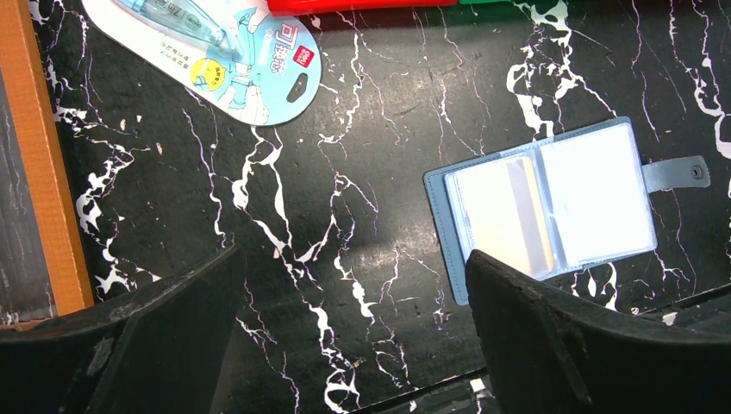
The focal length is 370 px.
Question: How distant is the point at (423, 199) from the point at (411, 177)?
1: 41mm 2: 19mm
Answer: 2: 19mm

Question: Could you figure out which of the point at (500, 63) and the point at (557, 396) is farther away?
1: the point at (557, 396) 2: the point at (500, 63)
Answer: 2: the point at (500, 63)

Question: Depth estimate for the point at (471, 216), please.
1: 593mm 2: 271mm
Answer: 2: 271mm

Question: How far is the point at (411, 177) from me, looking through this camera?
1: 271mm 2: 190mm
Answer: 1: 271mm

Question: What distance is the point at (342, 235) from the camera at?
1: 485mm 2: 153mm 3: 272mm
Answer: 3: 272mm

